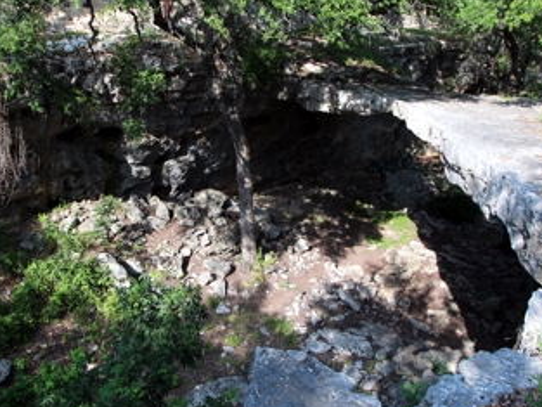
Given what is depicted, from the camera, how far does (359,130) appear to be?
16182 mm

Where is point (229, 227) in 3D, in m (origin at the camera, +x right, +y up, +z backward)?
(-1.05, -0.60, -11.99)

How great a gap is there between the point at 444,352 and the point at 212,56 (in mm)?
7087

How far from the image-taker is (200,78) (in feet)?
38.2

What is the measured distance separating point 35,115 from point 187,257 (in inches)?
174

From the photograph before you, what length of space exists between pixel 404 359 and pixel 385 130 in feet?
31.9

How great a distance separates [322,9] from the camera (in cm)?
839

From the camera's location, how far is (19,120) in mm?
9923

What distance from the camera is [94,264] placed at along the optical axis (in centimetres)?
955

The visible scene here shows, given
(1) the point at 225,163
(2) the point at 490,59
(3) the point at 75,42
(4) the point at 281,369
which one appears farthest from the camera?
(2) the point at 490,59

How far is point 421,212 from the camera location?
47.8ft

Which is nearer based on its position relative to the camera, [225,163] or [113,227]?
[113,227]

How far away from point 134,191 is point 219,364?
5.73m

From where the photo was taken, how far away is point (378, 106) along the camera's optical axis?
11247 mm

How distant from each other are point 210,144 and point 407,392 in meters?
10.1

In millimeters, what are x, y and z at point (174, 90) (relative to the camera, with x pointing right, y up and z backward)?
(-2312, 2655, -11497)

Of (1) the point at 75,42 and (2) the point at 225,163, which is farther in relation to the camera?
(2) the point at 225,163

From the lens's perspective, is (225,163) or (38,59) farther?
(225,163)

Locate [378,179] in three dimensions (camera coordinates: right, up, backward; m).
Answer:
(3.47, 0.79, -16.09)

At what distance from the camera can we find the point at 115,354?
4.36 metres

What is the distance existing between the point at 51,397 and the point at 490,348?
8194 millimetres

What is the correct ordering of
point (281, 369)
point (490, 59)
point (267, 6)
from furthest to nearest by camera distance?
point (490, 59), point (267, 6), point (281, 369)

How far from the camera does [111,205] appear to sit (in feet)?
37.5
